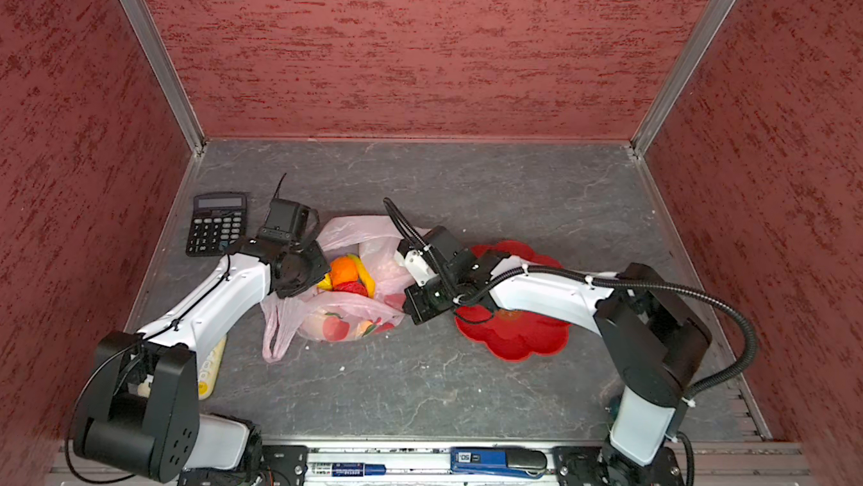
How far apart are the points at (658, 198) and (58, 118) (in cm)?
131.3
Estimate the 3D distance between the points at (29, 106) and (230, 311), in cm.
48.1
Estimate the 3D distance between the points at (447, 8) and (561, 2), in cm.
23.6
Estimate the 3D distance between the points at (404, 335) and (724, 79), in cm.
84.7
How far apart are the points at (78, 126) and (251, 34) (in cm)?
39.1
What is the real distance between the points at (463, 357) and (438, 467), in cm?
18.7
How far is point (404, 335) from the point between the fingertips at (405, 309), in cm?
5.4
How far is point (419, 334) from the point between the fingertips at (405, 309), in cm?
6.0
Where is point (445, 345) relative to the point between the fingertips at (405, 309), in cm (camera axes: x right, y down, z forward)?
7.8, 7.0, -0.2
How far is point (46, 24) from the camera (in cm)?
74.0
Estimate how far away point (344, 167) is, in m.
1.189
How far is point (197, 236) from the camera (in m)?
1.023
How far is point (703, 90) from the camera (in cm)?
104.0
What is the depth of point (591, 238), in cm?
105.6
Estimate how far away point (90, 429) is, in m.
0.432
